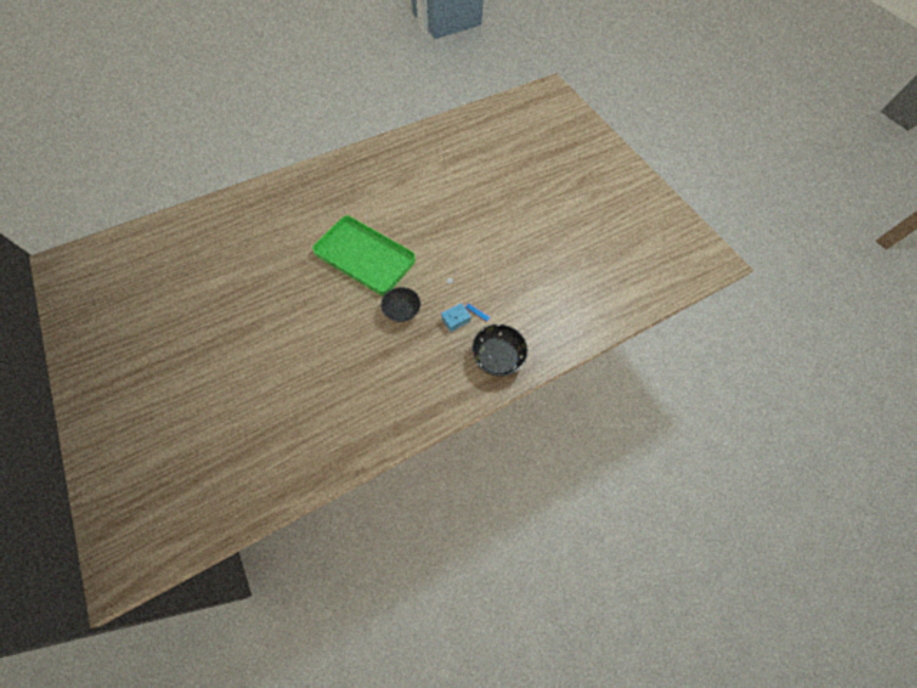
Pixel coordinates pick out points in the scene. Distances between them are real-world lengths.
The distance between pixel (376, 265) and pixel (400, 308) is 166 mm.
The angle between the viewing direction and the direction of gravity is 26 deg.
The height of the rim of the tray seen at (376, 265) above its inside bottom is 24 mm.
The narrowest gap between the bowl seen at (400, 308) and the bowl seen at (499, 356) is 167 mm.
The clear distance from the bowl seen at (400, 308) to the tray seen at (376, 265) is 16 mm.
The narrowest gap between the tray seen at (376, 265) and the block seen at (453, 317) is 168 mm.
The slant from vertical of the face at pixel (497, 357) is 90 deg.
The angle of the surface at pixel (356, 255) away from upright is 90 deg.
